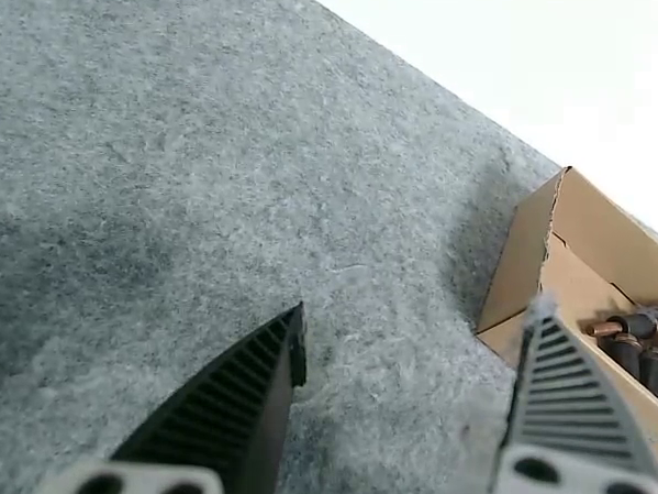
**The point at (286, 184) closer than 68 centimetres to the lens?**
Yes.

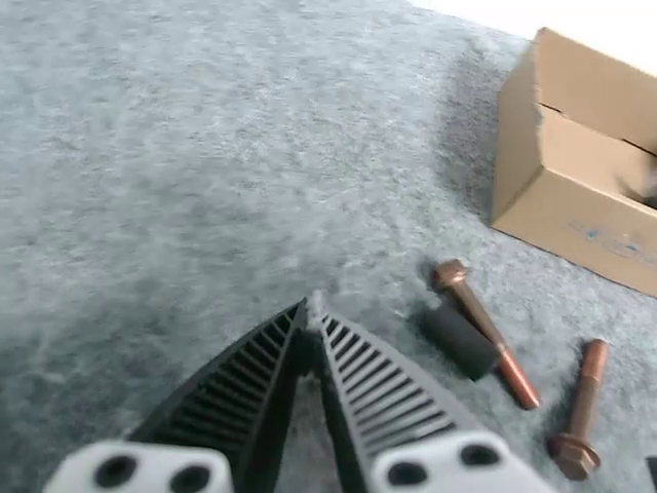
**The point at (600, 271) closer than 18 centimetres to the lens?**
No.

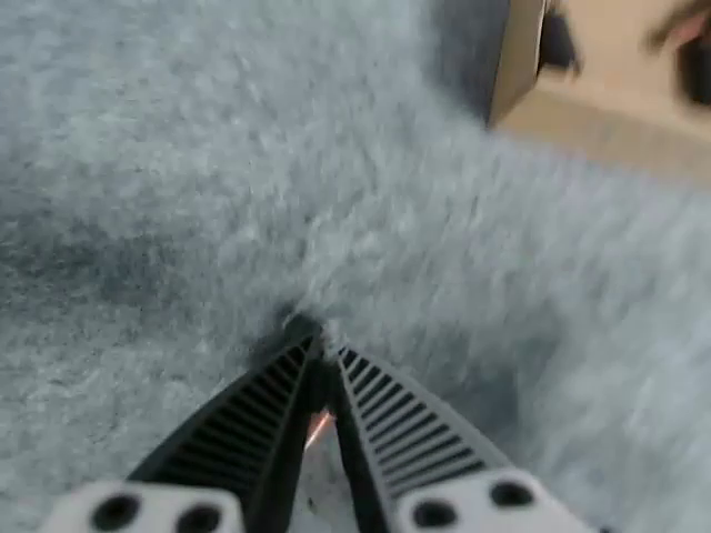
**The point at (686, 489) closer than 50 centimetres to the lens?**
Yes.

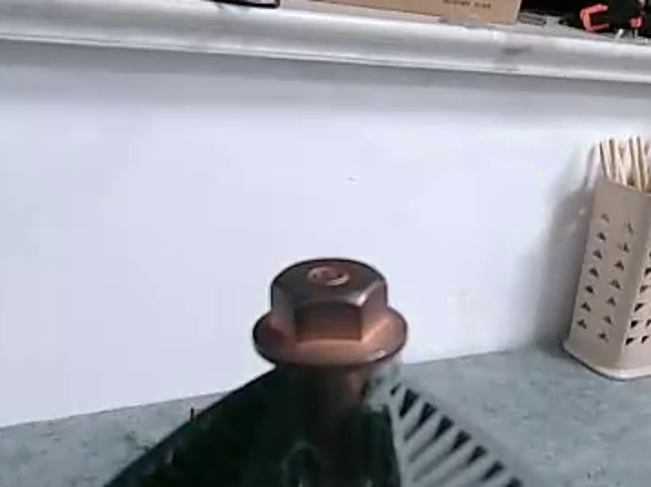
**The point at (186, 291) closer than 40 centimetres to the lens?**
No.

